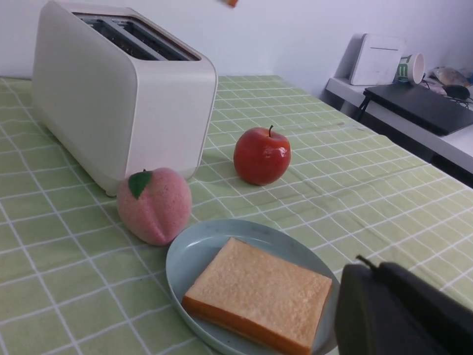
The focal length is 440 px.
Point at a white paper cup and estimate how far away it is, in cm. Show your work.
Pixel: (410, 69)
Opposite edges: (408, 80), (413, 54)
Size in the image = √((413 − 408)² + (80 − 54)²) = 26 px
True size ≈ 7.8 cm
Depth = focal length × true size / size in the image = 440 × 7.8 / 26 = 132.0 cm
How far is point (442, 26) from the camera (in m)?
1.44
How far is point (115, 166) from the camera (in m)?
0.48
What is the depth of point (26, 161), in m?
0.54
